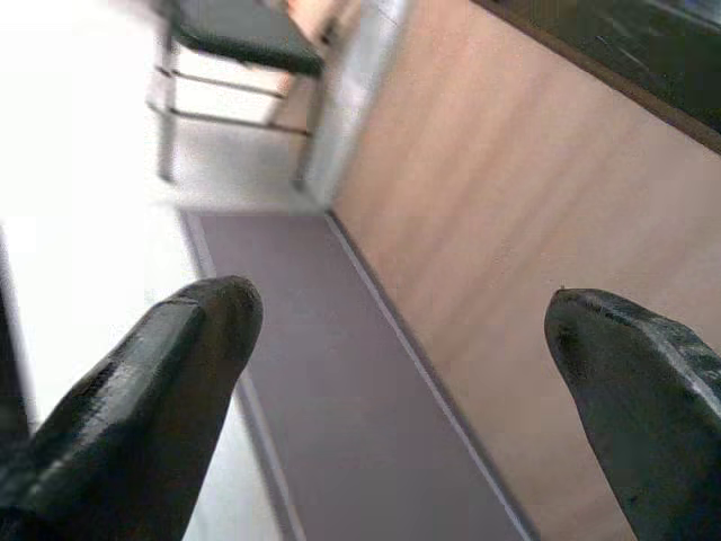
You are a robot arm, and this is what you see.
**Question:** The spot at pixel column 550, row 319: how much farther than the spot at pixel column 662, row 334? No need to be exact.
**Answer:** approx. 1 inch

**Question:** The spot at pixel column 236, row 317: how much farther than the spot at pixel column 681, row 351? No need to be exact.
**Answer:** approx. 1 inch

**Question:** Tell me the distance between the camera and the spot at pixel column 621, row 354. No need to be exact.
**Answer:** approx. 3 inches

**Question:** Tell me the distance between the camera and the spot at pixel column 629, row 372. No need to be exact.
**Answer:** approx. 3 inches

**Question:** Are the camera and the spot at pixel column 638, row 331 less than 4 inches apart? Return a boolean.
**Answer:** true

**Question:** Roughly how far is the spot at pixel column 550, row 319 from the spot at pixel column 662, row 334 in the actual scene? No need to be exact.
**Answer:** approx. 1 inch

